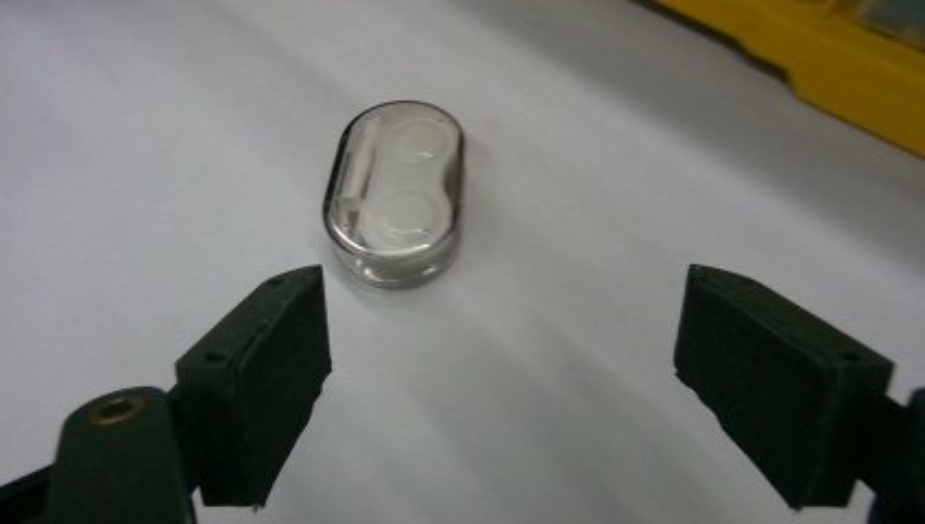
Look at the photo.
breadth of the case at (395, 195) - 0.040m
